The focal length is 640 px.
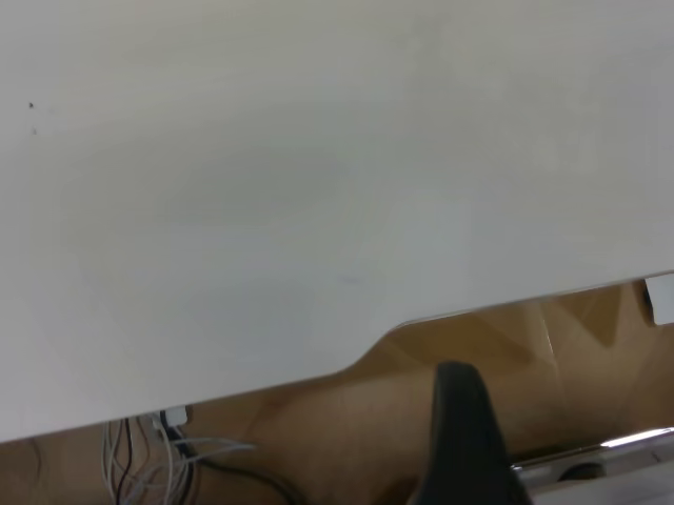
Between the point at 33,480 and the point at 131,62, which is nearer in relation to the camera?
the point at 131,62

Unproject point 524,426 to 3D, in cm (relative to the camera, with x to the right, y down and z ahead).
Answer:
(38.7, 35.8, 139.3)

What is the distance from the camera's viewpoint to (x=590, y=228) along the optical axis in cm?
48.7

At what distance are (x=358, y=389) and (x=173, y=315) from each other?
1.011 meters

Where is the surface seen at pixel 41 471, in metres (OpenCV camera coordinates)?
(-0.673, 0.472, 1.450)

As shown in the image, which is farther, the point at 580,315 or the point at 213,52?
the point at 580,315

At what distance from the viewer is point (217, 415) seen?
56.09 inches

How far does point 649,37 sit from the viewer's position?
1.711ft

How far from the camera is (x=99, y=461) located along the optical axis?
1452 mm

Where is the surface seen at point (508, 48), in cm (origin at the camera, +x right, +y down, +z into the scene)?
(13.0, -16.8, 51.6)

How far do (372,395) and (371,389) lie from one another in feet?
0.038

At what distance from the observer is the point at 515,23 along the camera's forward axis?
1.708ft

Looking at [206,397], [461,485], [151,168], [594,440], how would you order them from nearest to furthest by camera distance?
[461,485] < [206,397] < [151,168] < [594,440]

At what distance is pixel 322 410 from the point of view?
4.667 feet

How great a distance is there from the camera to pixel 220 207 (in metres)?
0.482

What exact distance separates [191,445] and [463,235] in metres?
1.107

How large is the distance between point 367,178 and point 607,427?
45.04 inches

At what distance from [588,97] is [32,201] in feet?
1.408

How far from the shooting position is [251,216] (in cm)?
48.1

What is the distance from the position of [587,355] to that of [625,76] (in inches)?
40.51

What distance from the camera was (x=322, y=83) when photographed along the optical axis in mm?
505

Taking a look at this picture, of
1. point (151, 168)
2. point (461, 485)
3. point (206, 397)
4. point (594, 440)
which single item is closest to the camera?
point (461, 485)

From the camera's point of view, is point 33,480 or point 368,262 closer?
point 368,262
